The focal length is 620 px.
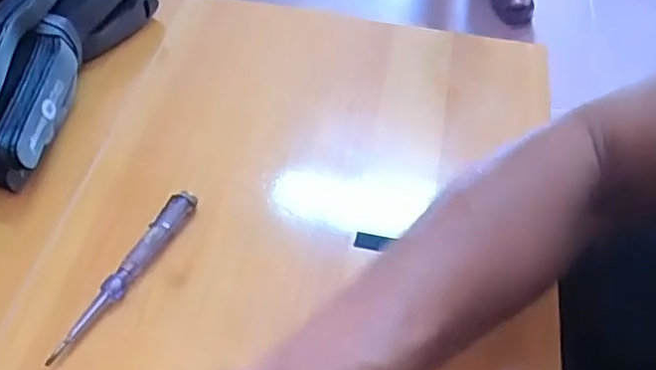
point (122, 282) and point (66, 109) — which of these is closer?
point (122, 282)

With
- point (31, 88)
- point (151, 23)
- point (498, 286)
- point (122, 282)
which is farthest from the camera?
point (151, 23)

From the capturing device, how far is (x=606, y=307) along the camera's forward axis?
512 millimetres

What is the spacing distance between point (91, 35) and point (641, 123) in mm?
371

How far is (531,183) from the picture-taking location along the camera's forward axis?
0.283 meters

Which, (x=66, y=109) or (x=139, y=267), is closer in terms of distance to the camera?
(x=139, y=267)

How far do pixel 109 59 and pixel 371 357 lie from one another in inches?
13.64

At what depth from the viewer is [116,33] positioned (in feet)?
1.536

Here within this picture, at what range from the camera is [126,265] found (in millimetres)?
359

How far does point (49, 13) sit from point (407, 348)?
34.3 centimetres

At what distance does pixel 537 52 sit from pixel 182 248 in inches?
12.48

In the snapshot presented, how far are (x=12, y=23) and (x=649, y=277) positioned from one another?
1.654ft

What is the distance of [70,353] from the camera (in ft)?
1.099

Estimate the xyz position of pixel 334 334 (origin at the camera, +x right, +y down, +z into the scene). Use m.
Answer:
(0.002, 0.055, 0.237)

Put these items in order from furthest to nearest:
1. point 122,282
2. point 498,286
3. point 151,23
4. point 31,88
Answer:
point 151,23 → point 31,88 → point 122,282 → point 498,286

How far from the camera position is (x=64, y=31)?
16.80 inches

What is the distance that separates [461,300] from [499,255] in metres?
0.028

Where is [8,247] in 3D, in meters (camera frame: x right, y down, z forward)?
(-0.196, 0.037, 0.386)

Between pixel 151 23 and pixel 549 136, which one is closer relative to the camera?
pixel 549 136

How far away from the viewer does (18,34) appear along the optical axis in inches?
15.58

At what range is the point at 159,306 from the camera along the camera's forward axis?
0.361 m

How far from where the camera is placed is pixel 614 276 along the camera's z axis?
0.508 meters

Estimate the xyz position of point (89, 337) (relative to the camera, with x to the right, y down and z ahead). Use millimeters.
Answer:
(-128, 81, 343)
